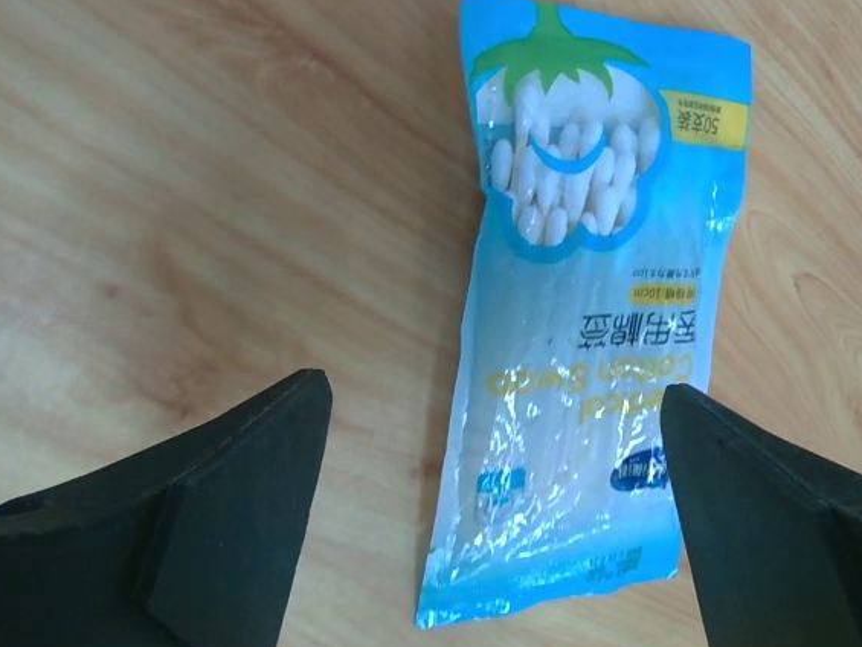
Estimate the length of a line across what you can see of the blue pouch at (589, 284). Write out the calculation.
Physical size ≈ 17.2 cm
Opposite edges: (566, 595), (609, 15)
Size in pixels = √((609 − 566)² + (595 − 15)²) = 582 px
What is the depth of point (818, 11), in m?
0.201
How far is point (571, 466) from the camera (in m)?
0.194
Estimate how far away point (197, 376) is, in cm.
15.7
